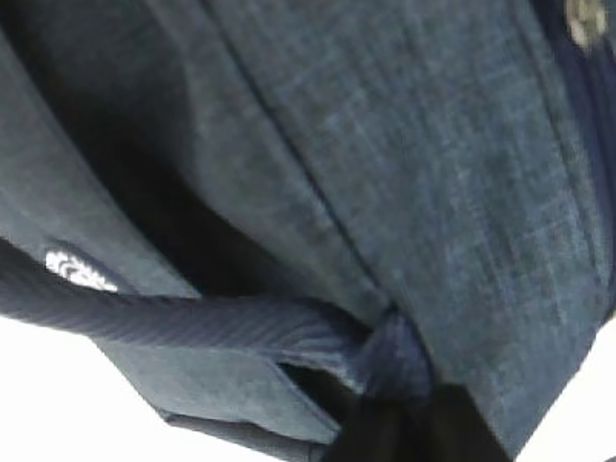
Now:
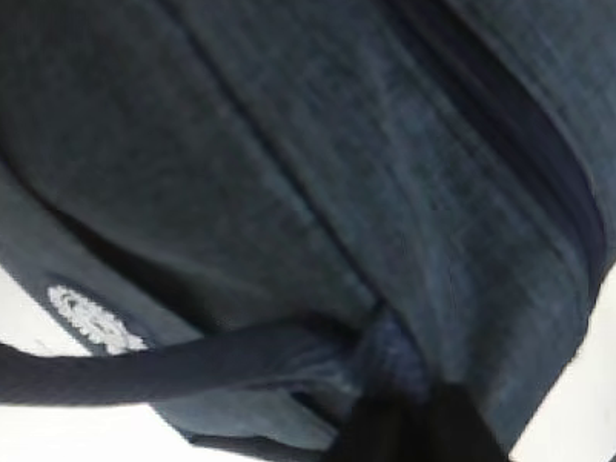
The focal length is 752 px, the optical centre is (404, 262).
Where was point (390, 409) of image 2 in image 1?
on the gripper
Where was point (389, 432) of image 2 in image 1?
on the gripper
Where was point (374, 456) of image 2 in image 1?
on the gripper
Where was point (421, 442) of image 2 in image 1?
on the gripper
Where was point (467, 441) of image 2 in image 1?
on the gripper
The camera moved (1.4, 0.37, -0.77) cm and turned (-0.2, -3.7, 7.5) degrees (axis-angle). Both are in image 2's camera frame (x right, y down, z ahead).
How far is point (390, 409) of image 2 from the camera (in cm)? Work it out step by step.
Same point in image 1: it moves with the camera, so can't triangulate
Depth ≈ 11.2 cm
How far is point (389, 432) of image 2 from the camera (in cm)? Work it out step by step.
Same point in image 1: it moves with the camera, so can't triangulate
Depth ≈ 10.3 cm
